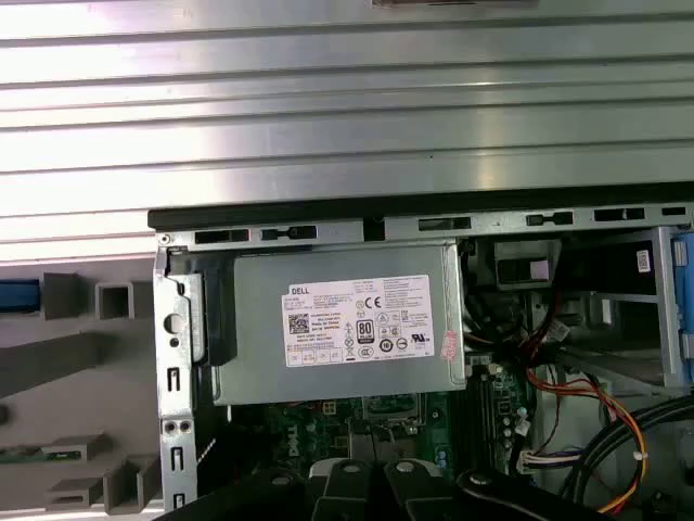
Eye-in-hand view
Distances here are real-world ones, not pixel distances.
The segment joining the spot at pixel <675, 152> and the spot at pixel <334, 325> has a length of thirty-eight centimetres.
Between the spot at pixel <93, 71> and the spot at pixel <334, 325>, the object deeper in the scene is the spot at pixel <93, 71>.
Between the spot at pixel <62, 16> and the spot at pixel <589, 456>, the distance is fifty-six centimetres.
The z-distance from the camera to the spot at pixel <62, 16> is thirty-eight centimetres.
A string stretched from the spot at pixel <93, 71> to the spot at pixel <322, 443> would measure thirty-eight centimetres.
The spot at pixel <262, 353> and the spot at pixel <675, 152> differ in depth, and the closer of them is the spot at pixel <262, 353>.
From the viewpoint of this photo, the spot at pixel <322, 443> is thirty-six centimetres away.
